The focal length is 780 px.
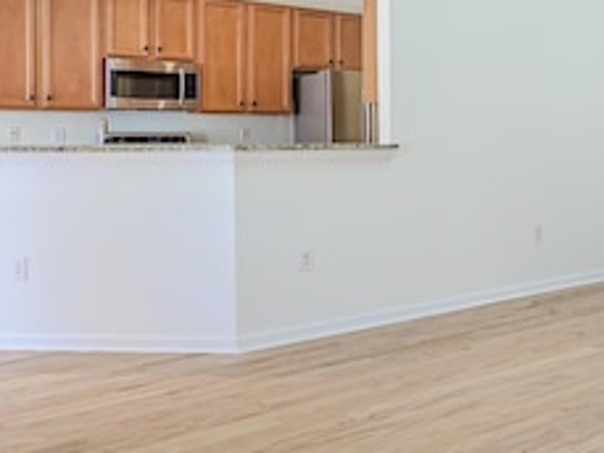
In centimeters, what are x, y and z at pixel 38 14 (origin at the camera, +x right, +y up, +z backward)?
(-185, 159, -628)

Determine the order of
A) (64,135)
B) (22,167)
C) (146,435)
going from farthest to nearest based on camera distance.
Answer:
(64,135) → (22,167) → (146,435)

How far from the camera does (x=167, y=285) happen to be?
14.0 feet

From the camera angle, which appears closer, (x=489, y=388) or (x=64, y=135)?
(x=489, y=388)

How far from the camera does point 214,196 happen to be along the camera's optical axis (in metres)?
4.16

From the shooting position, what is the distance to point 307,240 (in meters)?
4.35

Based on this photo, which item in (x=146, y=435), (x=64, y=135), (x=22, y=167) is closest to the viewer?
(x=146, y=435)

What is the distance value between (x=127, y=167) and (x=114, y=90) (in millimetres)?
2381

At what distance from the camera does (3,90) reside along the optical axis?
20.5 feet

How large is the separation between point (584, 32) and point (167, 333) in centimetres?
333

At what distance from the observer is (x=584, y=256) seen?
5330 millimetres

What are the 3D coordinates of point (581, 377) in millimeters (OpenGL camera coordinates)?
(1243, -680, -3384)

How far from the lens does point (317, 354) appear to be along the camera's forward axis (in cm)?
408

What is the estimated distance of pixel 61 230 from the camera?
4.38 metres

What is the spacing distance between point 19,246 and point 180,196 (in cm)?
86

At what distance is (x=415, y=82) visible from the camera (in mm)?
4557

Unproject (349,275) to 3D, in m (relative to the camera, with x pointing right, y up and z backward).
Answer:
(0.29, -0.26, -4.48)

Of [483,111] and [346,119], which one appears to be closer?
[483,111]

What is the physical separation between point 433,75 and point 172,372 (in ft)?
7.08

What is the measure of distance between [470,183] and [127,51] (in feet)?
10.3

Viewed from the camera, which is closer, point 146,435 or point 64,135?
point 146,435

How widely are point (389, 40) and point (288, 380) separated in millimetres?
1973

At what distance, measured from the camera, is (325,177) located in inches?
171
